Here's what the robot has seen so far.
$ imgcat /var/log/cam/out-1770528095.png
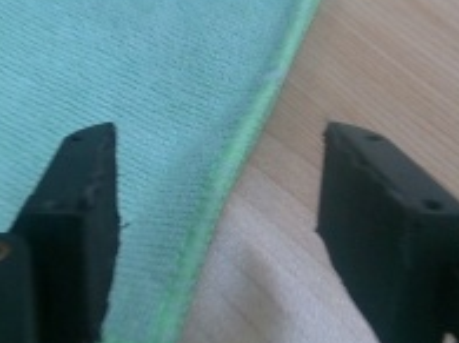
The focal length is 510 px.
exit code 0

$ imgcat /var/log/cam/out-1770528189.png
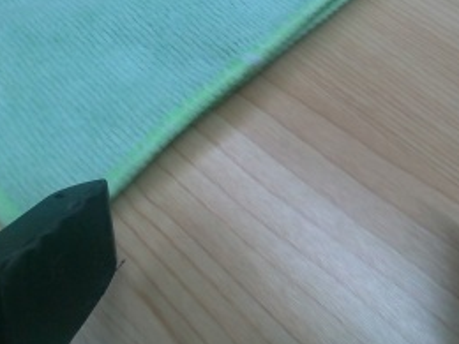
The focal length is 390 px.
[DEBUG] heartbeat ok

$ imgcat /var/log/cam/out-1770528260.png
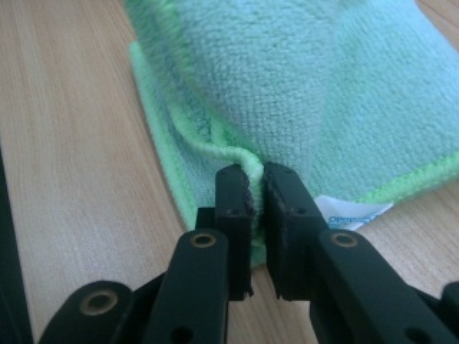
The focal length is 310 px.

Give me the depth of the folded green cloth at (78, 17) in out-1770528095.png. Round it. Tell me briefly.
0.17 meters.
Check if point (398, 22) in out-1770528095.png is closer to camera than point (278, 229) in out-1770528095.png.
No
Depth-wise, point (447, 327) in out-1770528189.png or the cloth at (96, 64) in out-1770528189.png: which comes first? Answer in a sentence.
Point (447, 327) in out-1770528189.png is closer.
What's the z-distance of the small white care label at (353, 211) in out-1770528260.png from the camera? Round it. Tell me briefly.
Maybe 0.09 meters.
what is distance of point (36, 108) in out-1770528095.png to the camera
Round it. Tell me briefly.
Estimated at 0.15 meters.
